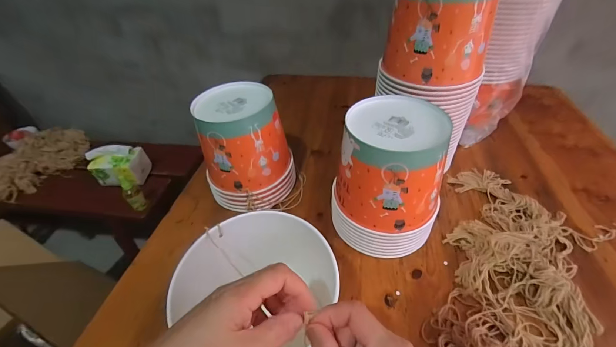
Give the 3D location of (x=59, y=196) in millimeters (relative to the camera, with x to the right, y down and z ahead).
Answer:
(-839, 77, 949)

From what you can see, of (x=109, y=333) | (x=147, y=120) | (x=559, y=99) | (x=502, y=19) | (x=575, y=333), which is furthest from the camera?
(x=147, y=120)

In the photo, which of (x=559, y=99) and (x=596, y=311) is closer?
(x=596, y=311)

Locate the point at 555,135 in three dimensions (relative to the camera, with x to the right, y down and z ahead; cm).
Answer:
(55.2, -8.4, 62.6)

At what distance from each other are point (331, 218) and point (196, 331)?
31.8cm

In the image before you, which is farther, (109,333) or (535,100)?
(535,100)

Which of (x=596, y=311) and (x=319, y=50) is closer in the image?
(x=596, y=311)

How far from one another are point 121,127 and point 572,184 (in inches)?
52.50

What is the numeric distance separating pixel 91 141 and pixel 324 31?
3.145 feet

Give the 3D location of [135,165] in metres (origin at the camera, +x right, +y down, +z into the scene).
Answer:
(-0.524, -0.023, 0.854)

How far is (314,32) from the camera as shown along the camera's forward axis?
0.866 m

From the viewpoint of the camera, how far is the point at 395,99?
39.9 centimetres

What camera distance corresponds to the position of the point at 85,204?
1005 mm

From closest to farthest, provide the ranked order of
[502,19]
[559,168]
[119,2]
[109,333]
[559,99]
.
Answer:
[109,333], [502,19], [559,168], [559,99], [119,2]

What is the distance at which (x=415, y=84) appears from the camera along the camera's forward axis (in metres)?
0.426

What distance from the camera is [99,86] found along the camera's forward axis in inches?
40.60

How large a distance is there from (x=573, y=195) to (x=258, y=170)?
0.546m

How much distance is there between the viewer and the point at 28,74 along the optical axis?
1.146 m

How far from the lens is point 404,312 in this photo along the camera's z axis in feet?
1.216

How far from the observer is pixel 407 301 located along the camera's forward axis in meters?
0.380

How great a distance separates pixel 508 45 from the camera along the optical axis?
1.593ft

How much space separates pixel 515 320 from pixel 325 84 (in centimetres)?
70.5

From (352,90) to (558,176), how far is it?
50.6cm
